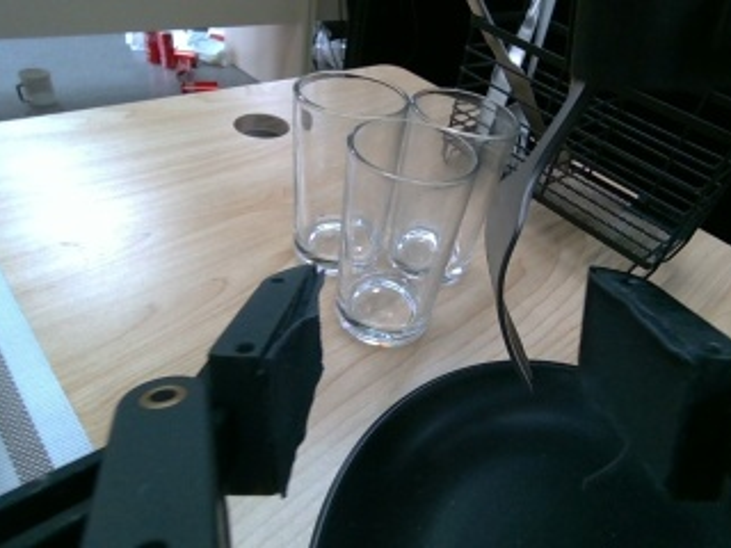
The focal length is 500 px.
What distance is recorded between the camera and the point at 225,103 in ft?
1.60

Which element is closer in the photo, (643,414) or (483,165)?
(643,414)

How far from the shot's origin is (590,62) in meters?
0.08

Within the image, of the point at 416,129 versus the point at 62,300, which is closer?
the point at 416,129

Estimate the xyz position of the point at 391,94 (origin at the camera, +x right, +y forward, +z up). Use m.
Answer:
(0.015, 0.284, 0.103)

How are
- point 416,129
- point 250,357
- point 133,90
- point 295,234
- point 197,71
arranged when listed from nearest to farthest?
point 250,357 → point 416,129 → point 295,234 → point 133,90 → point 197,71

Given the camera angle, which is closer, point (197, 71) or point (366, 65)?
point (366, 65)

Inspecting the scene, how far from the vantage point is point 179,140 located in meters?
0.42

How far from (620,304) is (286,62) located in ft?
7.04

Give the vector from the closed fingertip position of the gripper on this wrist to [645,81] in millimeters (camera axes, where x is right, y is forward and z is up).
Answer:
(27, -34, 40)

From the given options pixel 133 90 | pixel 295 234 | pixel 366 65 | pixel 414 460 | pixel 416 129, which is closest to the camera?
pixel 414 460

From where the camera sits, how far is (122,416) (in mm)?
66

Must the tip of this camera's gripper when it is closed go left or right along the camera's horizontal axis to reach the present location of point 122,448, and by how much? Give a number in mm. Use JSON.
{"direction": "left", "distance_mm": 48}

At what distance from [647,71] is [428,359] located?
8.58 inches

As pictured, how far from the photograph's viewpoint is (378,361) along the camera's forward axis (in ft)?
0.90

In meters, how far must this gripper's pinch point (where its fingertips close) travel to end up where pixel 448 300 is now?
0.21

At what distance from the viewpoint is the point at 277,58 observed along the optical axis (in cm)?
205.4

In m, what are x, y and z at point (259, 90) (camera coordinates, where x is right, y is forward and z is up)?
(-0.109, 0.524, 0.191)

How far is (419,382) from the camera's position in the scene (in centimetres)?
26.6

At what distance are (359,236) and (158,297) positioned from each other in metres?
0.13

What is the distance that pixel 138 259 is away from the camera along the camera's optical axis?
12.25 inches

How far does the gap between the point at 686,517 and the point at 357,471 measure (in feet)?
0.50

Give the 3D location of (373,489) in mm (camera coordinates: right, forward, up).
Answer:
(3, 190, -83)

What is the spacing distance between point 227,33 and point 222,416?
2499mm

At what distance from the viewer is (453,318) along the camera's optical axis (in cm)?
30.7

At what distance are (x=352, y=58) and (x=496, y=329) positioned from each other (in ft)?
4.73

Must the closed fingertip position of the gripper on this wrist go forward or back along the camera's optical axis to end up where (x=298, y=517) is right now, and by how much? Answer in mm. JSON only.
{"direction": "forward", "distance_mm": 95}
